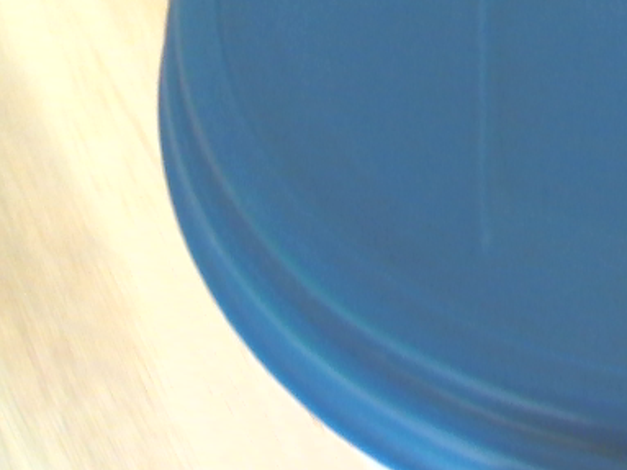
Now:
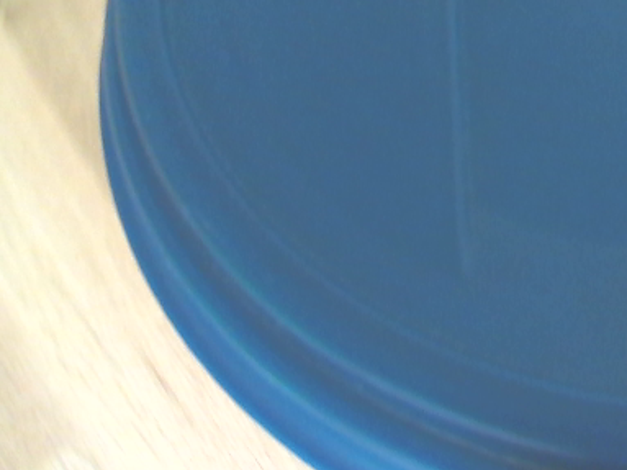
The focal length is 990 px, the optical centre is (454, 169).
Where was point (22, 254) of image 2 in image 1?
[182, 262]
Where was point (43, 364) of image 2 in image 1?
[191, 392]
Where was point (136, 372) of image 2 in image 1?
[295, 413]
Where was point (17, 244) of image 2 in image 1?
[178, 251]
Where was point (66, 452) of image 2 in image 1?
out of view
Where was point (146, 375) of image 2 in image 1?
[305, 418]
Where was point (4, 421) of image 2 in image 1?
[139, 455]
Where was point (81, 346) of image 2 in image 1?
[236, 376]
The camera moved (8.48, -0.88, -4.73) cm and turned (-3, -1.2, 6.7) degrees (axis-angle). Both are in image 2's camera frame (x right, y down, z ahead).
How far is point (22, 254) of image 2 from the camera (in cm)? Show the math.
Match in image 1: (182, 262)
Lens distortion: small
With the camera's turn undone = (182, 262) rotated by (3, 1.2, -6.7) degrees = (215, 239)
Parallax in x = 215 - 22 = 193 px
Pixels from centre = 215 - 454 = -239 px
Depth = (focal length * move right - pixels from centre * move ahead) / parallax = (990 * 8.48 - (-239) * (-4.73)) / 193 = (8395.2 - 1130.47) / 193 = 7264.73 / 193 = 37.6 cm
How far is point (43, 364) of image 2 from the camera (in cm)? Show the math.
Match in image 1: (191, 392)
Lens distortion: small
With the camera's turn undone = (191, 392) rotated by (3, 1.2, -6.7) degrees = (240, 365)
Parallax in x = 240 - 43 = 197 px
Pixels from centre = 240 - 454 = -214 px
Depth = (focal length * move right - pixels from centre * move ahead) / parallax = (990 * 8.48 - (-214) * (-4.73)) / 197 = (8395.2 - 1012.22) / 197 = 7382.98 / 197 = 37.5 cm
